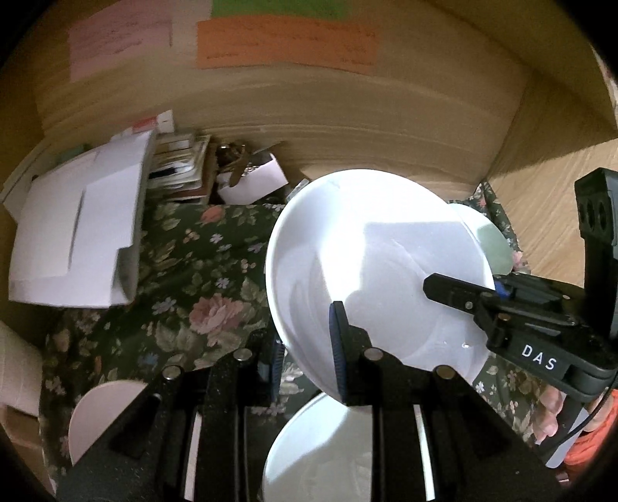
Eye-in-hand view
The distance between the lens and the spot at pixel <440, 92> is 24.5 centimeters.
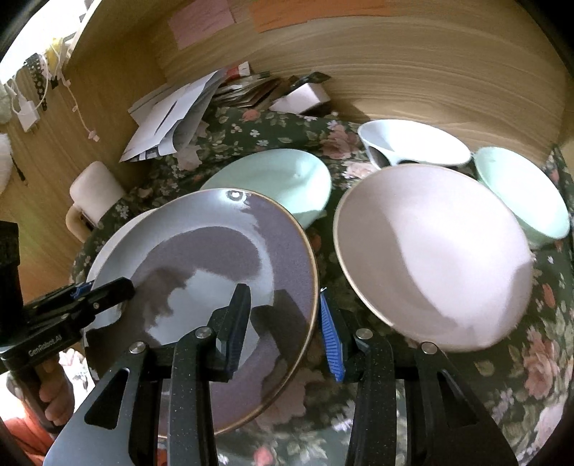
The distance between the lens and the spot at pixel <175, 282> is 15.6 centimeters.
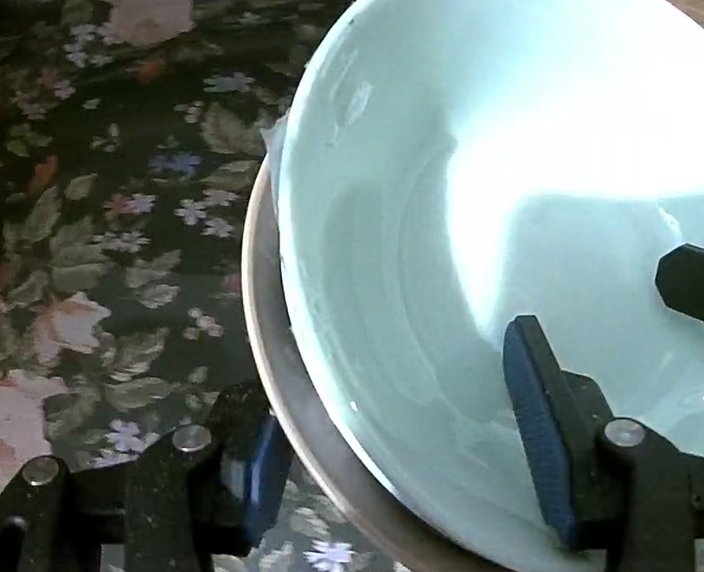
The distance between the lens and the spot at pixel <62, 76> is 26.0 centimeters.
